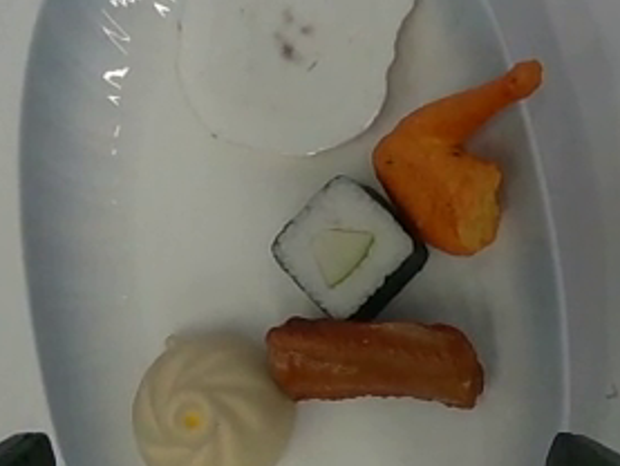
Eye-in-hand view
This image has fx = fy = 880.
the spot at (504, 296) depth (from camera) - 0.307 m
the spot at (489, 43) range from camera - 0.306 m
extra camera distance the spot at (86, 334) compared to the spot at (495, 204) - 0.050 m
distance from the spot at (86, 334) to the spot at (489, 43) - 0.186 m
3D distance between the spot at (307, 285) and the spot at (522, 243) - 0.076 m
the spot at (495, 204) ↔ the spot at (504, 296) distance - 0.034 m
